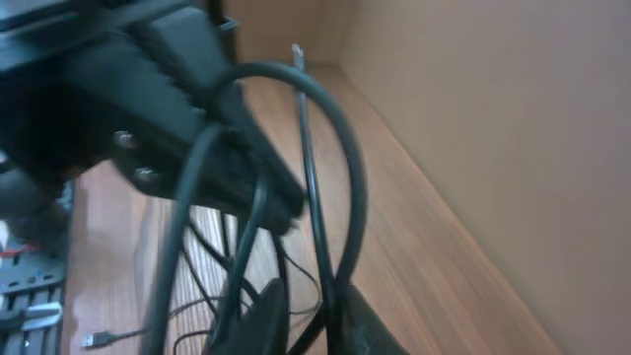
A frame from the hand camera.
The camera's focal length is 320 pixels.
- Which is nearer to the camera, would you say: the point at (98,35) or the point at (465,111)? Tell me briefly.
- Looks like the point at (98,35).
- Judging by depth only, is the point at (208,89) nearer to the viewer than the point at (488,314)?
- Yes
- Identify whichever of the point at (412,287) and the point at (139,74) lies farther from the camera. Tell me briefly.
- The farther one is the point at (412,287).
